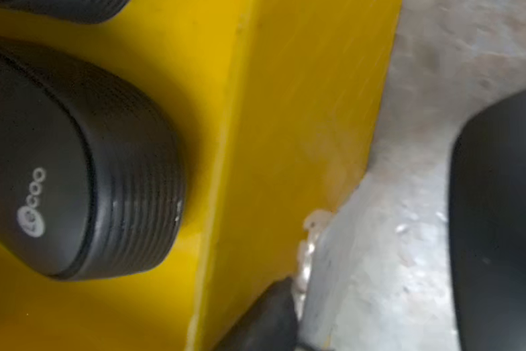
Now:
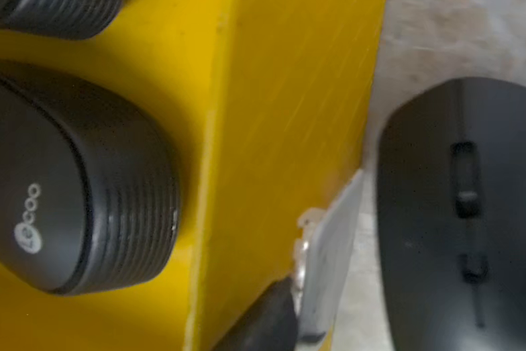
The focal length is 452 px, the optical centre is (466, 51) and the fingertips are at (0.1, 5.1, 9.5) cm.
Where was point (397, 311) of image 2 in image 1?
[471, 330]
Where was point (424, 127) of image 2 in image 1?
[504, 137]
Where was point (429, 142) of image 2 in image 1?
[509, 153]
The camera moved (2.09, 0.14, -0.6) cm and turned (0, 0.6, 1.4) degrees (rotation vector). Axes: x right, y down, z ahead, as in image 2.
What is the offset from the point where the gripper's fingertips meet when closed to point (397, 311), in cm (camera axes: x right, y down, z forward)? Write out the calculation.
Same point in image 1: (471, 330)
Lens distortion: small
Corrected for the turn = (471, 330) rotated by (0, -0.6, -1.4) degrees = (473, 330)
Parallax in x = 473 - 397 = 76 px
Pixels from centre = 473 - 466 = 7 px
Depth = (focal length × move right - pixels from centre × move ahead) / parallax = (452 × 2.09 - 7 × (-0.6)) / 76 = (944.68 - (-4.2)) / 76 = 948.88 / 76 = 12.5 cm
Right of the camera ≈ -1.9 cm
Down from the camera ≈ 6.7 cm
Offset = (right, down, depth) - fingertips = (-1.9, 6.7, 12.5) - (0.1, 5.1, 9.5) = (-2.0, 1.6, 3.0) cm
Between the fingers? no
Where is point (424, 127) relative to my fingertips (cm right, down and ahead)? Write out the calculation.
Same point in image 1: (504, 137)
Lens distortion: small
Corrected for the turn = (504, 137) rotated by (0, -0.6, -1.4) degrees = (501, 136)
Parallax in x = 501 - 424 = 77 px
Pixels from centre = 501 - 466 = 35 px
Depth = (focal length × move right - pixels from centre × move ahead) / parallax = (452 × 2.09 - 35 × (-0.6)) / 77 = (944.68 - (-21)) / 77 = 965.68 / 77 = 12.5 cm
Right of the camera = (x - centre x) × depth / focal length = (424 - 466) × 12.5 / 452 = -1.2 cm
Down from the camera = (y - centre y) × depth / focal length = (127 - 51) × 12.5 / 452 = 2.1 cm
Offset = (right, down, depth) - fingertips = (-1.2, 2.1, 12.5) - (0.1, 5.1, 9.5) = (-1.3, -3.0, 3.0) cm
Between the fingers? no
